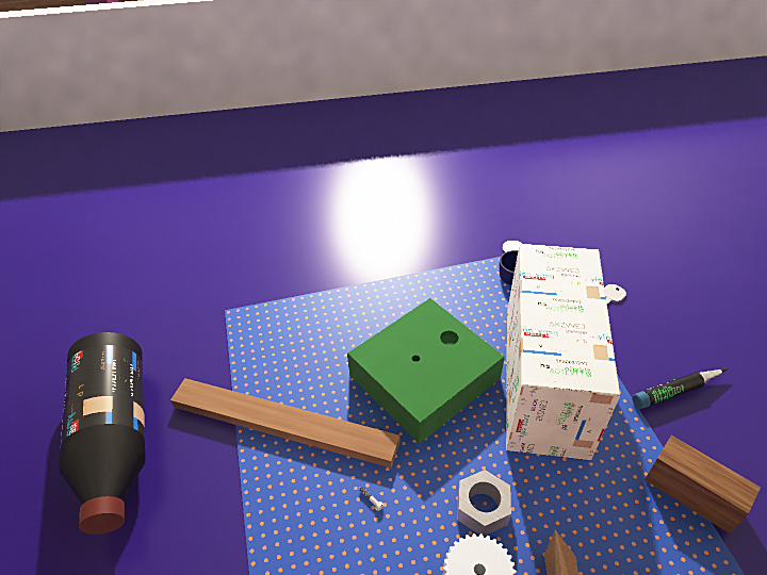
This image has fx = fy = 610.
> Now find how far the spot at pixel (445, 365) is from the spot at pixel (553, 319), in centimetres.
10.2
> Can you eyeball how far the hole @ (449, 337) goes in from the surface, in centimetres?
0.7
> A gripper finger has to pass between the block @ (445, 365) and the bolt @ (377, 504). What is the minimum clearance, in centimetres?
6.0
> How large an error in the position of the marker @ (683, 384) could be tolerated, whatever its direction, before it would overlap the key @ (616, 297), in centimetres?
10.0
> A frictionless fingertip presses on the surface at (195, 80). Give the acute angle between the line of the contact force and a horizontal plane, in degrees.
0
